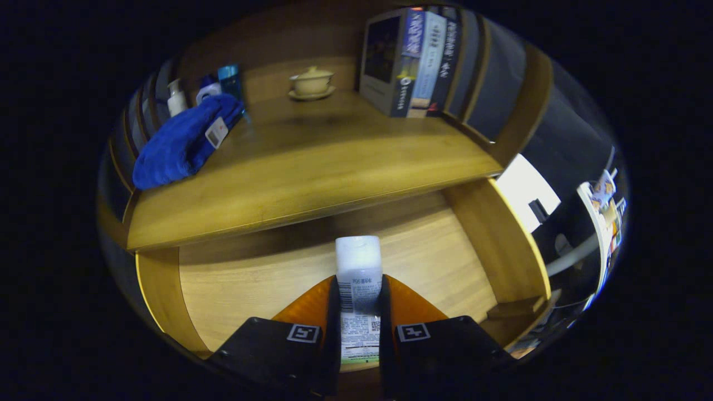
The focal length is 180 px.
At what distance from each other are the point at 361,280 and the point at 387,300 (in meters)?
0.027

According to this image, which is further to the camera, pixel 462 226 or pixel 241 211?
pixel 462 226

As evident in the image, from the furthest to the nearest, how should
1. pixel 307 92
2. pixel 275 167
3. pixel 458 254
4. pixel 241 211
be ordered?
pixel 307 92
pixel 458 254
pixel 275 167
pixel 241 211

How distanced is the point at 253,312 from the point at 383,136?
1.122 ft

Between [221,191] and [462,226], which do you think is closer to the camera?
[221,191]

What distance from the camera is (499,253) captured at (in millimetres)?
194

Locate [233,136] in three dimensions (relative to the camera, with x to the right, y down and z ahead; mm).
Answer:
(-210, -135, 227)

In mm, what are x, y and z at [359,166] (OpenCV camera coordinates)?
(-1, -51, 194)

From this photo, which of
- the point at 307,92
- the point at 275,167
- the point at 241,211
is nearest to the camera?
the point at 241,211

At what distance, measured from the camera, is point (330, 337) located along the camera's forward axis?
0.065 meters

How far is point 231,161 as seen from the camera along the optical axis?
0.193 metres

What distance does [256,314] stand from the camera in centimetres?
18.2

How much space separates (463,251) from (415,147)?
0.633 ft

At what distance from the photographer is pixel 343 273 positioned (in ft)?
0.407

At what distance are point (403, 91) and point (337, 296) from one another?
281 mm

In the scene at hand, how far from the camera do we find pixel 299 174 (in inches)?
7.25

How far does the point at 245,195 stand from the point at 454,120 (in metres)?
0.324

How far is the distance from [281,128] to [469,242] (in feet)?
1.194

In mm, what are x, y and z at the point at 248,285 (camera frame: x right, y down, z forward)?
(-161, 129, 204)

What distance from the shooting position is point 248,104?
29.9 cm

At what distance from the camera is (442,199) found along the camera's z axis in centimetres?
29.2

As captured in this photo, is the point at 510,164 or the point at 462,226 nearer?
the point at 510,164

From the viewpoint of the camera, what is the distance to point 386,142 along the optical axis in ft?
0.735
